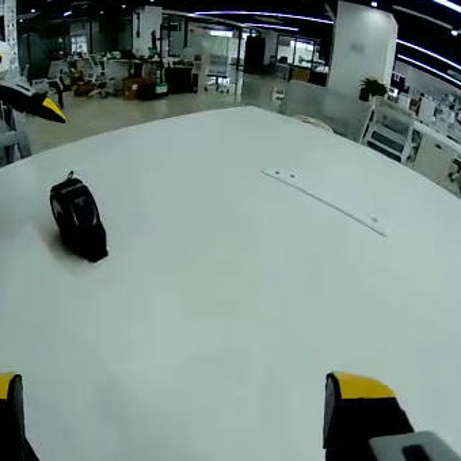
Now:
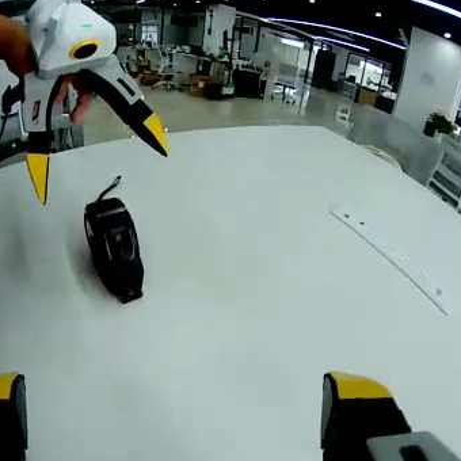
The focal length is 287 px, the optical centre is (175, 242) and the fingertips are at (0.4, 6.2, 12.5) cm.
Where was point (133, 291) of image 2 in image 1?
[100, 251]
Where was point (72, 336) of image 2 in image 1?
[54, 295]
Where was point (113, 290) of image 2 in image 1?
[82, 255]
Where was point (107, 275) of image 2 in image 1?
[75, 243]
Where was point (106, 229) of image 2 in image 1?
[71, 201]
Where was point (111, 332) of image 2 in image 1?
[84, 289]
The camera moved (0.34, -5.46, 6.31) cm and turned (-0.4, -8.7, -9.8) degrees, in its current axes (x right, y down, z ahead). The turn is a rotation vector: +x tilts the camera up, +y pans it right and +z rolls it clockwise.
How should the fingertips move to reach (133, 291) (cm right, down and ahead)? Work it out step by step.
In image 1: (100, 251)
Lens distortion: small
Corrected for the turn = (100, 251) rotated by (0.4, 8.7, 9.8) degrees = (145, 240)
Parallax in y = 240 - 291 = -51 px
Pixels from centre = 240 - 242 = -2 px
Depth = (focal length * move down - pixels from centre * move ahead) / parallax = (287 * (-5.46) - (-2) * 6.31) / (-51) = (-1567.02 - (-12.62)) / (-51) = -1554.4 / (-51) = 30.5 cm
Right of the camera = (x - centre x) * depth / focal length = (133 - 175) * 30.5 / 287 = -4.5 cm
Down from the camera = (y - centre y) * depth / focal length = (291 - 242) * 30.5 / 287 = 5.2 cm
From the fingertips = (right, down, depth) - fingertips = (-4.5, 5.2, 30.5) - (0.4, 6.2, 12.5) = (-4.9, -1.0, 18.0) cm
Between the fingers? no
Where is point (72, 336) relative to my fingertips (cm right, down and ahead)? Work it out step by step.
In image 1: (54, 295)
Lens distortion: too large to triangulate
Depth ≈ 26.2 cm
Right of the camera ≈ -10.2 cm
Down from the camera ≈ 9.4 cm
From the fingertips = (right, down, depth) - fingertips = (-10.2, 9.4, 26.2) - (0.4, 6.2, 12.5) = (-10.6, 3.2, 13.7) cm
Between the fingers? no
